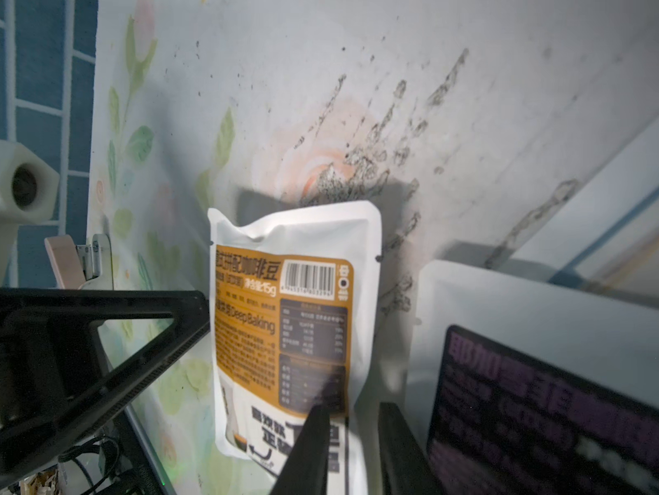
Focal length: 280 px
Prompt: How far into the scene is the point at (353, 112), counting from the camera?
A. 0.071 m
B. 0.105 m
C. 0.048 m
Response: B

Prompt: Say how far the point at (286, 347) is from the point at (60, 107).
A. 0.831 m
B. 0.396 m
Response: B

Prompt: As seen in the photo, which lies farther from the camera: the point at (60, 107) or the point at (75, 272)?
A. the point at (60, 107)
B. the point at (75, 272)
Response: A

